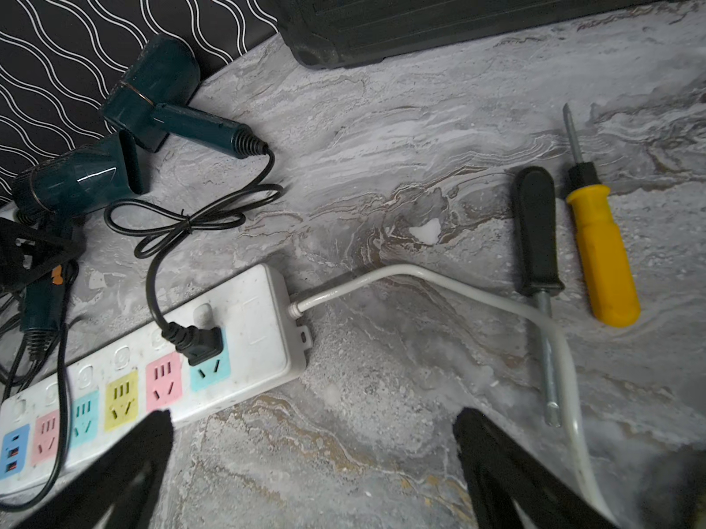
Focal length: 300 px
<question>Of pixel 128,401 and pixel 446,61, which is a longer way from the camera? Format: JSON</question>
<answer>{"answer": "pixel 446,61"}</answer>
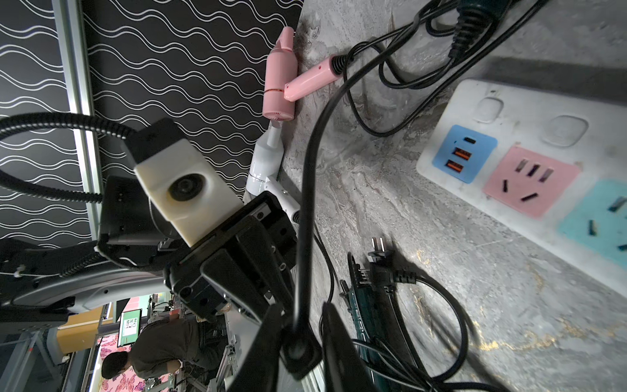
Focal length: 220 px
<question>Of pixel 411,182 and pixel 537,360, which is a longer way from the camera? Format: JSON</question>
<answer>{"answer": "pixel 411,182"}</answer>
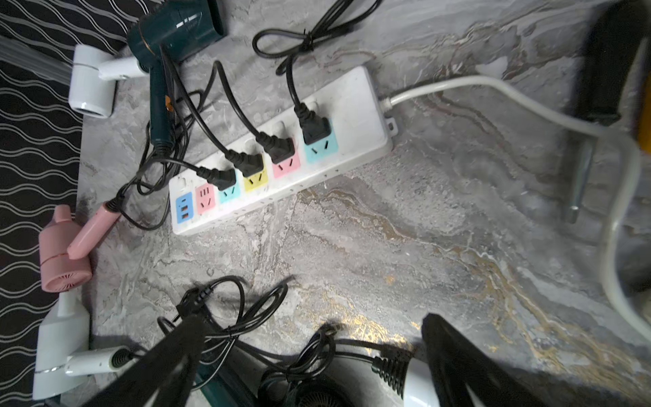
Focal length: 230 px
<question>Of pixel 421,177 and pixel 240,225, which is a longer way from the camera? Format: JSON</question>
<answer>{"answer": "pixel 240,225"}</answer>
